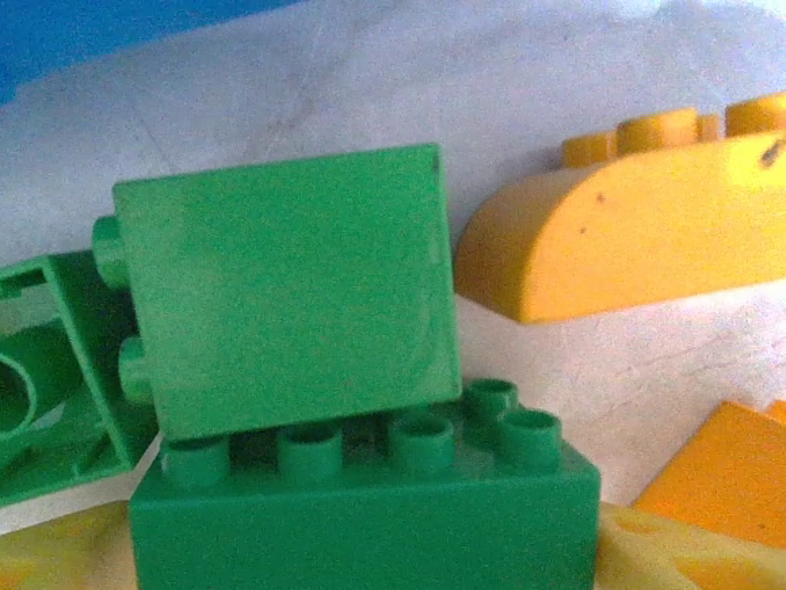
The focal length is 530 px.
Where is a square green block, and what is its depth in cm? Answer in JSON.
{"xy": [285, 285], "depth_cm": 6.3}
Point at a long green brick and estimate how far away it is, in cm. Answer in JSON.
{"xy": [366, 543], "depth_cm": 7.1}
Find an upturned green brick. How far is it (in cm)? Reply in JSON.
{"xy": [0, 394], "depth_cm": 7.9}
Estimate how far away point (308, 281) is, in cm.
6.3
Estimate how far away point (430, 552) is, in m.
0.07
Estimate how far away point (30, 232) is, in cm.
8.9
